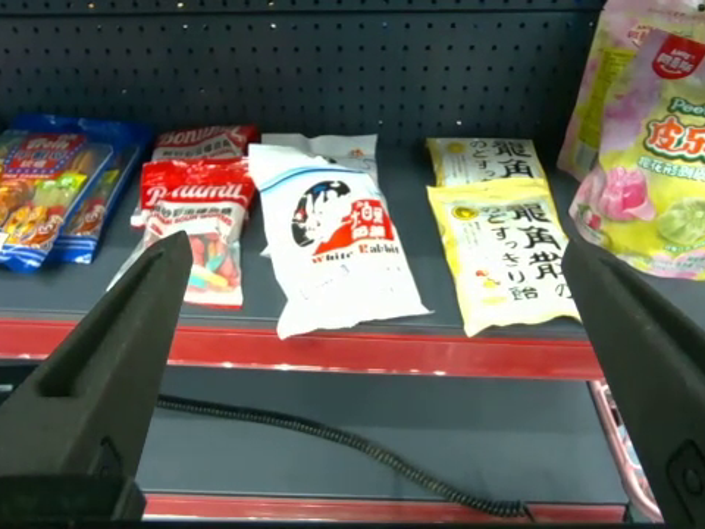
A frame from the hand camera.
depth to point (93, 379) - 0.082 meters.
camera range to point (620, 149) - 0.452 meters.
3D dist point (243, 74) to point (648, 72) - 0.407 meters.
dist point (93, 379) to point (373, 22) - 0.508 meters.
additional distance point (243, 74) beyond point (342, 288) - 0.137 meters.
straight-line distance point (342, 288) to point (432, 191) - 0.179 meters.
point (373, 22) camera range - 0.506 meters.
